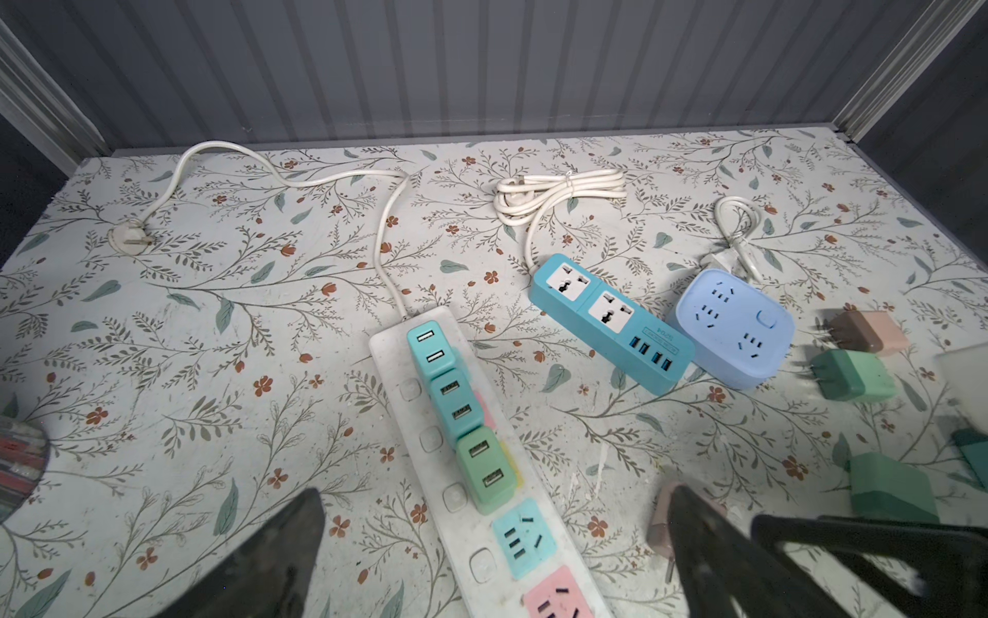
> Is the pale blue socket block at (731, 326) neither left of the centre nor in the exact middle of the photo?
Yes
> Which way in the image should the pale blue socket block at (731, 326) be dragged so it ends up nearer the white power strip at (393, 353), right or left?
Left
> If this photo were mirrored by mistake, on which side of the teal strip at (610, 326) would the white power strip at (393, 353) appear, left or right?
Right
